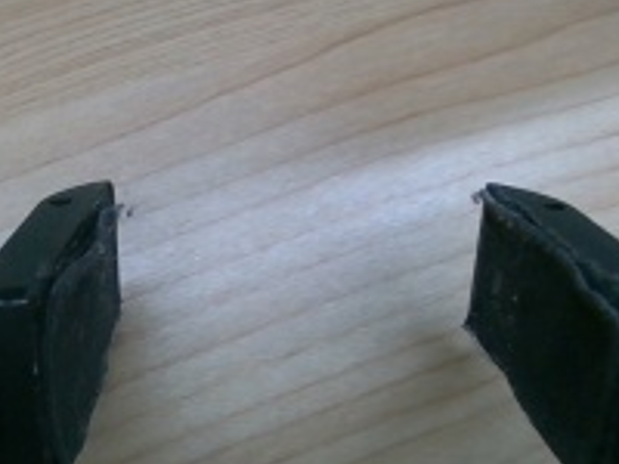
- Can you see whether the point at (224,416) or the point at (323,162) is farther from the camera?
- The point at (323,162)
- Could you estimate how far the point at (586,128) is from the camera, in cm?
- 14.1 cm
- distance camera the point at (72,146)
(Unit: cm)
- 12.2 cm
- Is it the point at (447,406) or the point at (555,140) that's closer to the camera?
- The point at (447,406)
- How far off is the point at (437,242) from whoever took this picture, in cm?
- 12.5 cm
- Estimate, in the real 3D scene, the distance from the point at (555,140) to the point at (437,242). (Unit: cm)
- 3.5 cm
- Report the point-to-point distance between the point at (586,128) and the point at (323,162). (Unit: cm)
- 5.4 cm
